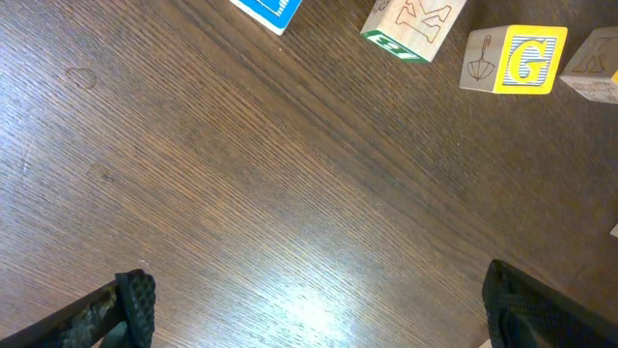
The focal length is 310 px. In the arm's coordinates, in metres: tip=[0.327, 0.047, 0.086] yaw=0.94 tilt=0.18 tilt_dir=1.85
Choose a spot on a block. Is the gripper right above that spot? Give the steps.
Block: at (514, 52)
Spot straight below the gripper: (290, 181)
Offset right in the image ≈ 0.104 m
Offset up in the image ≈ 0.072 m
Image right, in the arm's axes = (cos(yaw), sin(yaw)) = (cos(0.94), sin(0.94)) = (0.590, 0.808)
Image up, in the arm's axes = (-sin(yaw), cos(yaw)) = (-0.808, 0.590)
Move = offset right × image right + offset up × image up = 0.104 × (0.590, 0.808) + 0.072 × (-0.808, 0.590) = (0.003, 0.127) m
Target = tip + move = (0.327, 0.047) + (0.003, 0.127) = (0.330, 0.174) m
Distance to move = √(0.003² + 0.127²) = 0.127 m
Lined up (within 0.02 m)? 0.127 ≥ 0.02, so no
